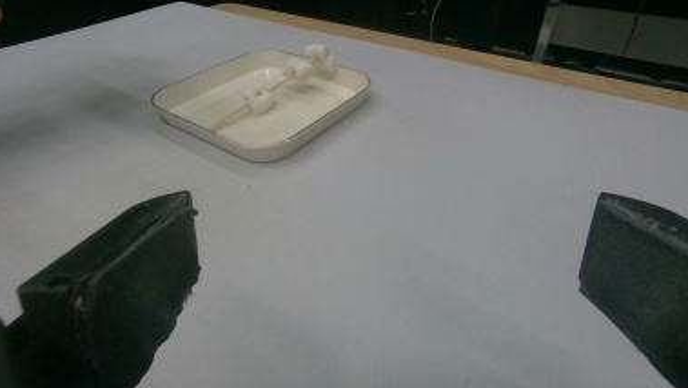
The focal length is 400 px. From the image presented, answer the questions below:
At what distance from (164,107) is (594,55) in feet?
5.585

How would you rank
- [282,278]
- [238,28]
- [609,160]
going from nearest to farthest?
[282,278], [609,160], [238,28]

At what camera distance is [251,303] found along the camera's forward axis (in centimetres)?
19.8

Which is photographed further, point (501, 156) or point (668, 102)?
point (668, 102)

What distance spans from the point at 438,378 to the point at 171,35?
521 millimetres

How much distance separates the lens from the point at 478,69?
0.409 metres

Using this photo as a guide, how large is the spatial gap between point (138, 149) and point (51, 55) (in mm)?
280

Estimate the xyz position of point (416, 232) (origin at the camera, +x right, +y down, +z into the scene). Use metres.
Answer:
(0.043, 0.023, 0.232)

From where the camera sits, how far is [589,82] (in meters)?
0.400

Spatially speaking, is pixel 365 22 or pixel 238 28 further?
pixel 365 22

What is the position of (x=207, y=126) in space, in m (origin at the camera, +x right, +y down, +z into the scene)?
(-0.113, -0.057, 0.327)

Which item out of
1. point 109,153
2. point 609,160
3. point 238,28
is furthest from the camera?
point 238,28

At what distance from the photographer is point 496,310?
0.626ft

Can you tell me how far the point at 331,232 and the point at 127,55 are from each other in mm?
385

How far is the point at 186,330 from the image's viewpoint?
0.187 m

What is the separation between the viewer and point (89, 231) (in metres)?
0.239

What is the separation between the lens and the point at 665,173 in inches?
10.55

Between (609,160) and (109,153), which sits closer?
(609,160)

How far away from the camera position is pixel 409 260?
0.710 feet

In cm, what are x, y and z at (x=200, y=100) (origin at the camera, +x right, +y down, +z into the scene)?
(-13.2, -8.6, 36.1)

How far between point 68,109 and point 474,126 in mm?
362

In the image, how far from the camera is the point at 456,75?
39.9cm

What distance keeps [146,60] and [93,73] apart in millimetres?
55
